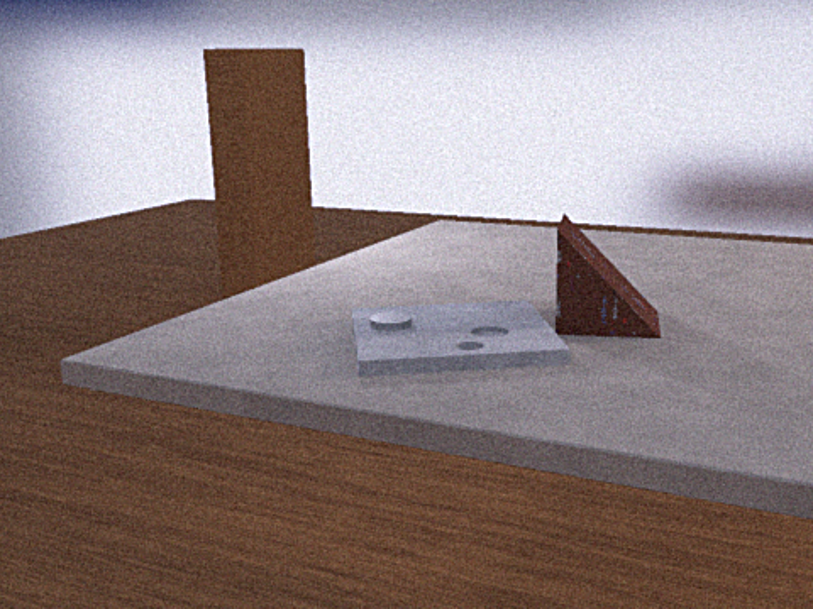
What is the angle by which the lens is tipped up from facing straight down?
75°.
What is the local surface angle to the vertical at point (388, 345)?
90°.
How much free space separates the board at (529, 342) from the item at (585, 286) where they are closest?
0.011m.
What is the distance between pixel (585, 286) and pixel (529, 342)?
0.111m.
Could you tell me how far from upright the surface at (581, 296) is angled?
0°.
